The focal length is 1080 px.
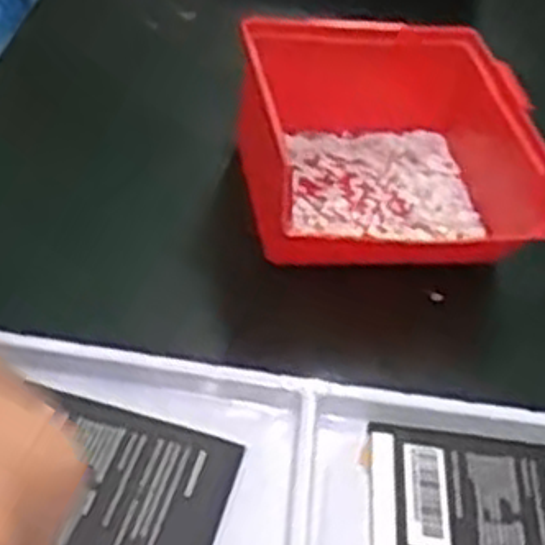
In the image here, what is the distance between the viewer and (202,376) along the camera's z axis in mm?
403

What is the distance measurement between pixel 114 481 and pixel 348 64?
0.268m

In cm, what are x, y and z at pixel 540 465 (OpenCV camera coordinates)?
(9.7, 7.0, 39.6)

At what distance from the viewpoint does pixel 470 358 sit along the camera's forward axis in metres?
0.485

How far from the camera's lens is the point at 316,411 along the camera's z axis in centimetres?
39.7

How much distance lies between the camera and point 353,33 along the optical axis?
1.726ft

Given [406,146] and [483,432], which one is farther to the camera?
[406,146]

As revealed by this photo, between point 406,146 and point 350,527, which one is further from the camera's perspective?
point 406,146

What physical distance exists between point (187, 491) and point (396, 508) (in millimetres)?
72

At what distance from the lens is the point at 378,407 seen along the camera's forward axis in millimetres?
400

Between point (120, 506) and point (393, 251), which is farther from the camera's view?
point (393, 251)

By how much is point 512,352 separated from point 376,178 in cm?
11.6

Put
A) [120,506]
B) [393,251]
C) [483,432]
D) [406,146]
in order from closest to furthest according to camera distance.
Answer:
[120,506] < [483,432] < [393,251] < [406,146]

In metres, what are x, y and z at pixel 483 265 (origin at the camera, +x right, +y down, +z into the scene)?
(0.095, -0.003, 0.490)

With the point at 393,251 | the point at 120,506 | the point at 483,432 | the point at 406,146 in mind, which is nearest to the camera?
the point at 120,506

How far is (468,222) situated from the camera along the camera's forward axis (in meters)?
0.510

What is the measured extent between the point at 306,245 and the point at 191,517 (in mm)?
131

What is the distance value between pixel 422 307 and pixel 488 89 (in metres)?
0.114

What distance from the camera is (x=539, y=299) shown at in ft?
1.643

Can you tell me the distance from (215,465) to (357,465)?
0.051m

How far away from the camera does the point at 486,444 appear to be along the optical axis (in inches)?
15.69

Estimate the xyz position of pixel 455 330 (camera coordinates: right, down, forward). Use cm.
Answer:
(8.1, 2.6, 48.1)

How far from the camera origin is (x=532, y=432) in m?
0.404
